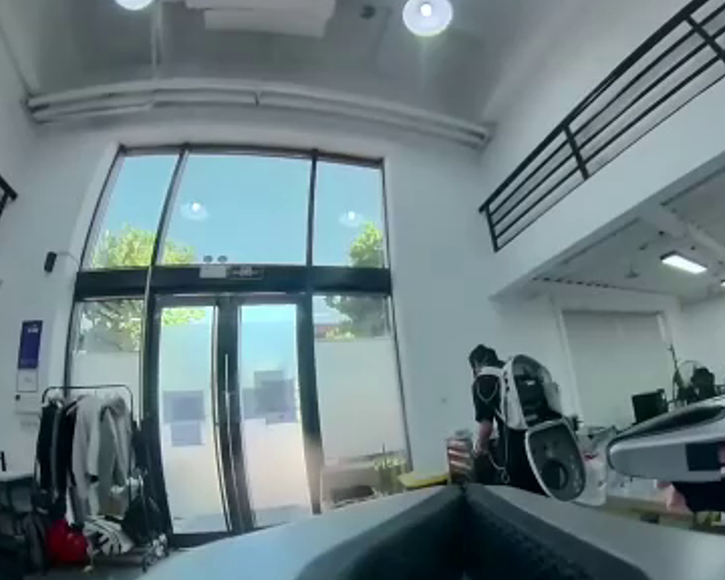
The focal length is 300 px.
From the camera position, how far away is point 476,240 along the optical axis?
4374mm

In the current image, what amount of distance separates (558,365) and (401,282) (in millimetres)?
2718

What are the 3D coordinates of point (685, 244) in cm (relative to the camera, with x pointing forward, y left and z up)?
(248.6, -397.3, 80.2)

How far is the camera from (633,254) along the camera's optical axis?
2966mm

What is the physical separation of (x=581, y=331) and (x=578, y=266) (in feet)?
4.48

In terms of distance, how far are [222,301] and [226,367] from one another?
2.601ft

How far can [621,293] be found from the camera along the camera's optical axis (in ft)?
14.32

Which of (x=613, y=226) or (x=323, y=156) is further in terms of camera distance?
(x=323, y=156)

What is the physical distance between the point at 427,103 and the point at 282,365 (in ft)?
14.53

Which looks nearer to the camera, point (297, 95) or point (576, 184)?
point (576, 184)

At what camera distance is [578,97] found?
8.868 ft

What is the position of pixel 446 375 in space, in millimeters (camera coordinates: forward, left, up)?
(3620, -1019, -1076)

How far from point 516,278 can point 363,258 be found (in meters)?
2.07

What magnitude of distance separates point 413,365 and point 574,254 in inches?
93.31

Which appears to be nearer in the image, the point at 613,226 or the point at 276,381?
the point at 613,226

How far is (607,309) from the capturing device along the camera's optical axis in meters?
4.25

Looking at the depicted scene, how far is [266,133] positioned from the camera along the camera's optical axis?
4437 millimetres

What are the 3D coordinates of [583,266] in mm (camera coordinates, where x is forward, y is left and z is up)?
(3476, -2971, 429)

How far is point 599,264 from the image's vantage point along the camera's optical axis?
3.38 metres

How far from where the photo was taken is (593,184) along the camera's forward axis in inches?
95.81

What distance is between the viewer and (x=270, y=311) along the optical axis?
3.85m
